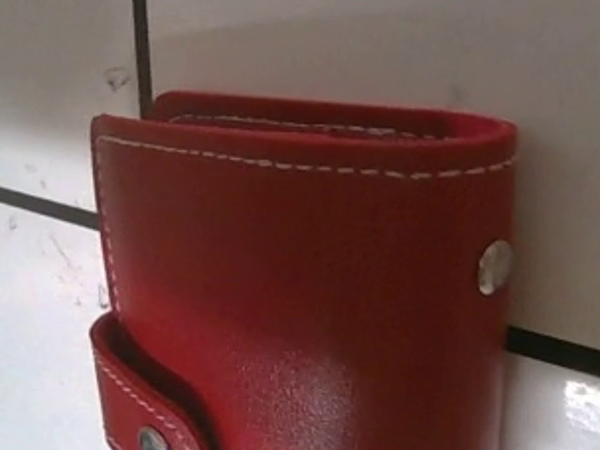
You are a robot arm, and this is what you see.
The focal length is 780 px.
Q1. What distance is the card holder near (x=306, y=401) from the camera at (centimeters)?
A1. about 10.6 cm

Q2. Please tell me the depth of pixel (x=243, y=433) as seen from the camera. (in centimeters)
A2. about 11.6 cm

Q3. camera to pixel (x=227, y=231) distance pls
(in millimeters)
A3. about 109 mm

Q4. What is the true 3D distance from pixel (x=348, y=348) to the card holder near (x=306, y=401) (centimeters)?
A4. about 1.2 cm

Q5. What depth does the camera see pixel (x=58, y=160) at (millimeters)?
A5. about 170 mm

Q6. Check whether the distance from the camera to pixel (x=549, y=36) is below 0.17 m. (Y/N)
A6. Y

